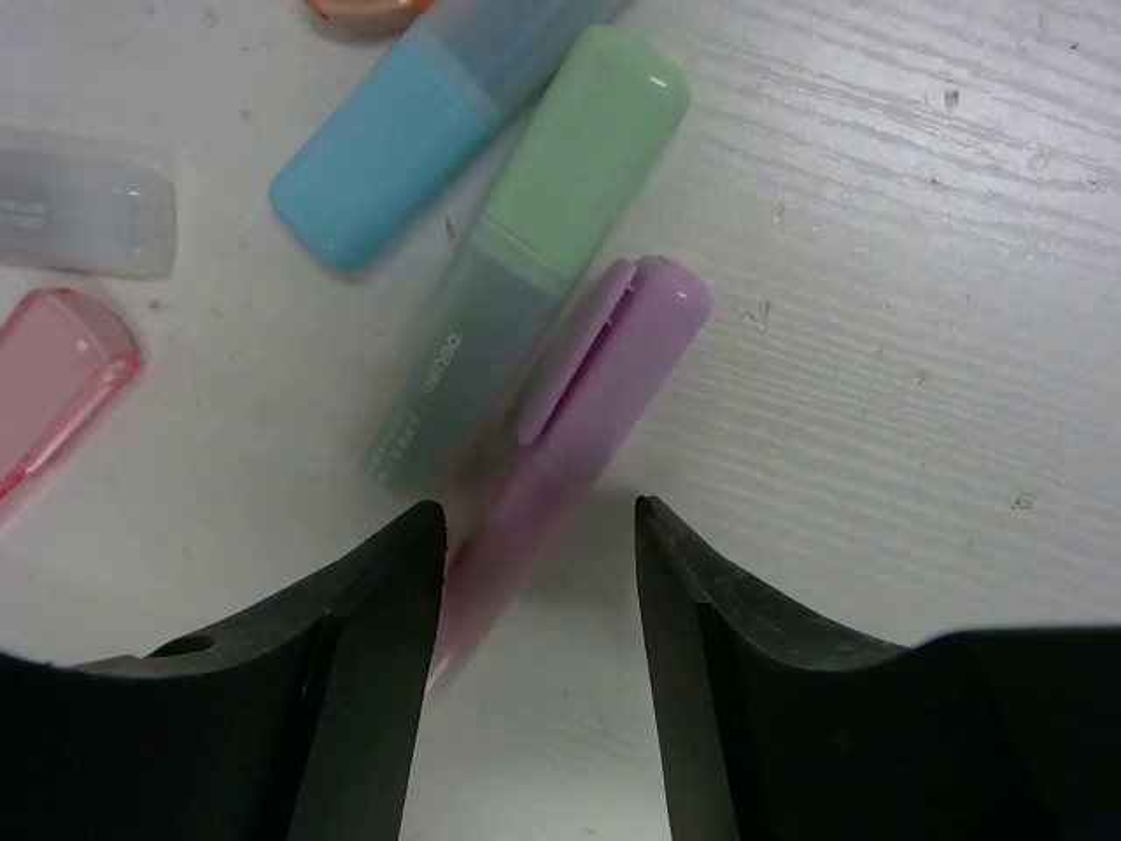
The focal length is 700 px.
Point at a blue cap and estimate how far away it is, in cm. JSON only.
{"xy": [473, 60], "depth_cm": 12.9}
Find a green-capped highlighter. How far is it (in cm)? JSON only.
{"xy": [613, 109], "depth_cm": 12.2}
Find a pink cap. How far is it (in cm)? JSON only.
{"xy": [67, 351], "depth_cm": 15.2}
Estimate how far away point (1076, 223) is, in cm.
13.0
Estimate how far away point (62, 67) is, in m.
0.15
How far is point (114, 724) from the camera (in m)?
0.04
